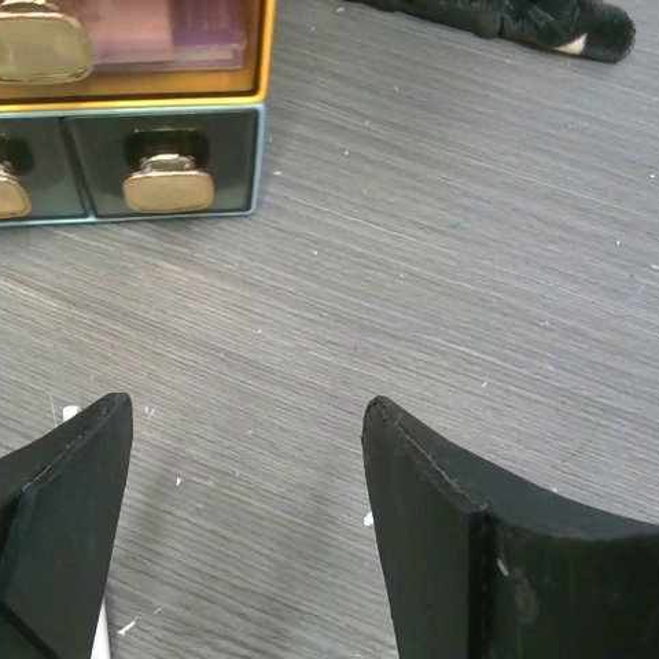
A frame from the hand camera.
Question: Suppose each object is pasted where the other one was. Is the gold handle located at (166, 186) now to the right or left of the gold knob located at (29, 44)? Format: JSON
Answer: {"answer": "left"}

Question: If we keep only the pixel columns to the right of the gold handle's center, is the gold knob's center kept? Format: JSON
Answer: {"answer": "no"}

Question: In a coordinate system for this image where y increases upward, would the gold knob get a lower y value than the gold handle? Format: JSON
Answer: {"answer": "no"}

